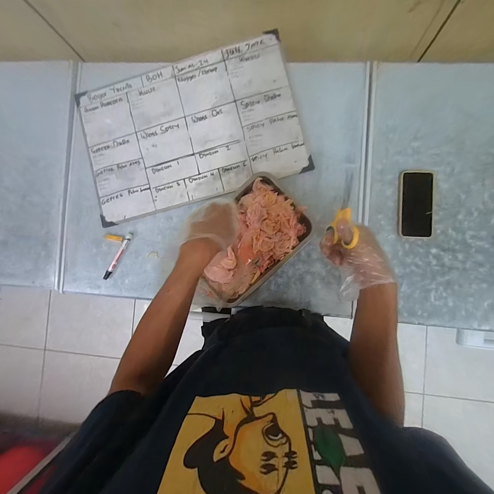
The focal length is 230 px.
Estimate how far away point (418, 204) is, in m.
0.56
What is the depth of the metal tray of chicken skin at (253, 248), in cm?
56.2
